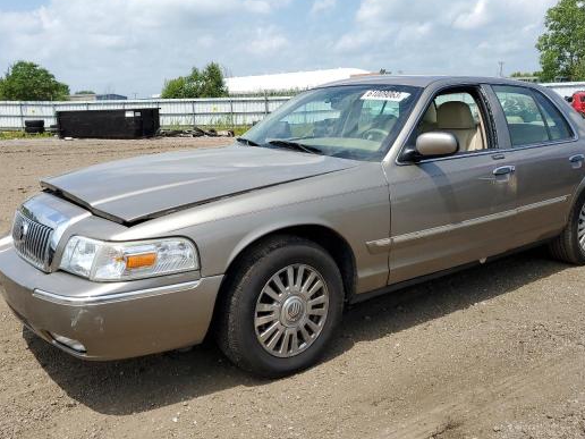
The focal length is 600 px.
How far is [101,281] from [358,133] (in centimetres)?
200

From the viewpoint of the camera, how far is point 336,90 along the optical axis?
4589mm

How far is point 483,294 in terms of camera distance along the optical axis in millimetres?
4669

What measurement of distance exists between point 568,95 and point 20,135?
33696 millimetres

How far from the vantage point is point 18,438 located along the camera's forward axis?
9.46ft

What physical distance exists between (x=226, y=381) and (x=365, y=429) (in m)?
0.87

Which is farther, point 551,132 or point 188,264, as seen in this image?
point 551,132

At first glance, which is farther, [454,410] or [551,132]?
[551,132]

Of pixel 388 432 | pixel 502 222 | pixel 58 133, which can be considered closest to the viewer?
pixel 388 432

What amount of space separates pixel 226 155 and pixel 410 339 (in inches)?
67.9

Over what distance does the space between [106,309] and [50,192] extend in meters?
1.25

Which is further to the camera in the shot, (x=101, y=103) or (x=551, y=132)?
(x=101, y=103)

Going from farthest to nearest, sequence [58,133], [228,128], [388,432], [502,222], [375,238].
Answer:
[228,128], [58,133], [502,222], [375,238], [388,432]

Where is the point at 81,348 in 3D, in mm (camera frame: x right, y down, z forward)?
(-1025, 626, 2941)

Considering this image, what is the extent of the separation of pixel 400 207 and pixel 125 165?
6.01 ft

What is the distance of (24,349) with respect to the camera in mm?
3780

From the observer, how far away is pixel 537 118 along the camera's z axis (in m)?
4.90

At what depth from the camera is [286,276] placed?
3.30 meters

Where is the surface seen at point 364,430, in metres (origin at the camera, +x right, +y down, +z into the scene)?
(0.35, 1.01, 2.88)

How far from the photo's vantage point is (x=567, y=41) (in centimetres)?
7125

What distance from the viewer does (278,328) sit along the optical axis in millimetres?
3311

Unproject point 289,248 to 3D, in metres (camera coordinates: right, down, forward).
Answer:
(-0.01, 0.16, 3.24)

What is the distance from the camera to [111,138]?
25.4 m
